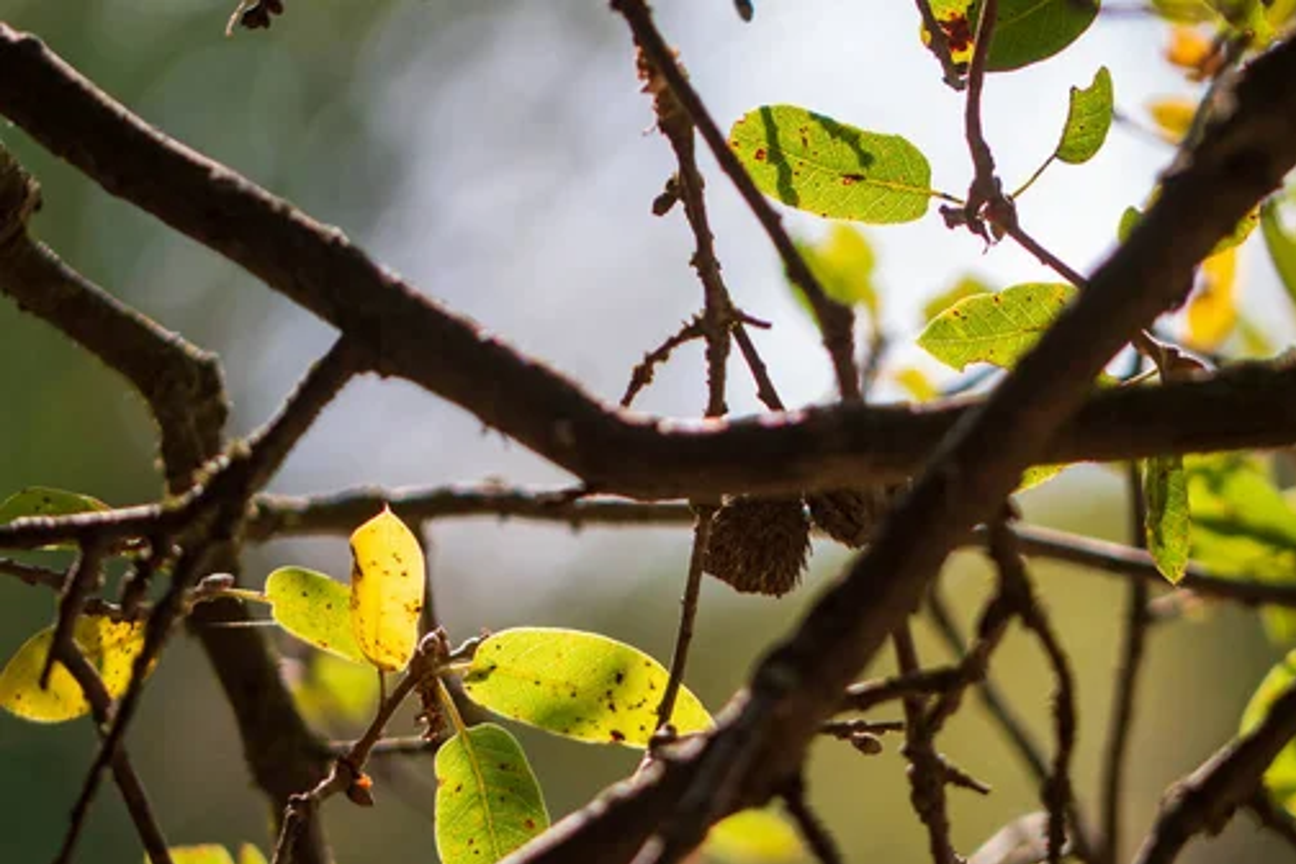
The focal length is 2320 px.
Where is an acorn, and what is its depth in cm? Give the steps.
Position in the image: (759, 543)
Edges: (708, 554), (808, 536)
Size in the image = sqrt((808 - 708)^2 + (554 - 536)^2) = 102 px
True size ≈ 2.0 cm
Distance = focal length * true size / size in the image = 2320 * 2.0 / 102 = 45.5 cm
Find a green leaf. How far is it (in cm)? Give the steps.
Position in the image: (577, 685)
Edges: (471, 662), (711, 716)
Size in the image = sqrt((711 - 471)^2 + (716 - 662)^2) = 246 px
True size ≈ 4.5 cm
Distance = focal length * true size / size in the image = 2320 * 4.5 / 246 = 42.4 cm
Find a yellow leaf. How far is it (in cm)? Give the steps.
Position in the image: (387, 590)
Edges: (384, 510), (387, 669)
Size in the image = sqrt((387 - 384)^2 + (669 - 510)^2) = 159 px
True size ≈ 2.9 cm
Distance = focal length * true size / size in the image = 2320 * 2.9 / 159 = 42.3 cm
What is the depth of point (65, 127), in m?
0.383
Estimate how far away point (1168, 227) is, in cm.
33.2
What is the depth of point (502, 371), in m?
0.352
